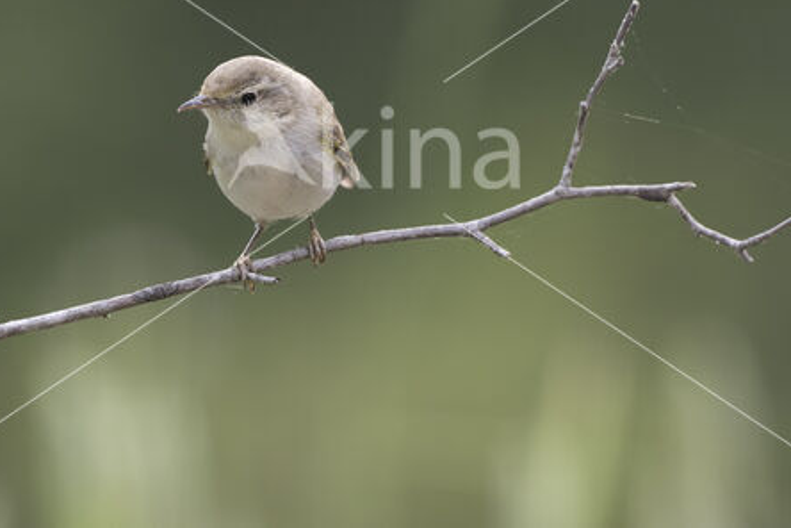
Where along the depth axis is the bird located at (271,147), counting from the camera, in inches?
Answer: It's 18.2in away.
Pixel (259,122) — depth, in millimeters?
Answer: It's 467mm away.
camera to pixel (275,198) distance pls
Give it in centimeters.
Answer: Roughly 45.4cm from the viewpoint.
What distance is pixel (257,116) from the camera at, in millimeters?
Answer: Roughly 467mm.
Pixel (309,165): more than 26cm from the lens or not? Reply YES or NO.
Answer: YES
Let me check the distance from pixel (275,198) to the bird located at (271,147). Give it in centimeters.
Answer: Somewhere around 1.7cm.
